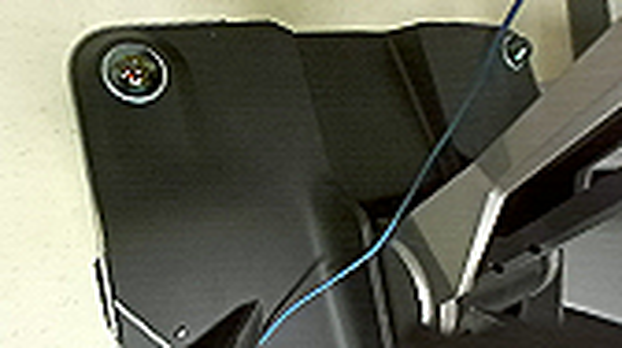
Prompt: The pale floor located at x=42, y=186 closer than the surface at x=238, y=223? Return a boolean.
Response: false

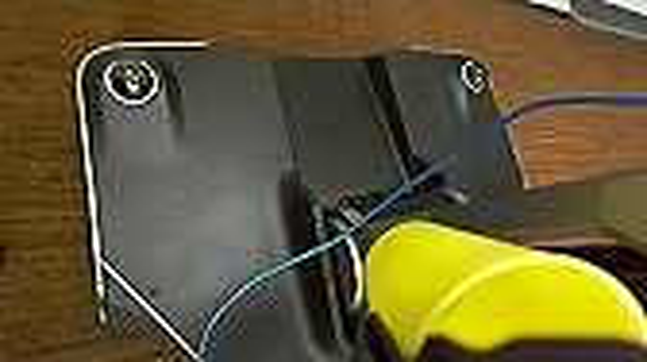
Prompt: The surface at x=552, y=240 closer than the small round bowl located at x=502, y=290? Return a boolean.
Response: false

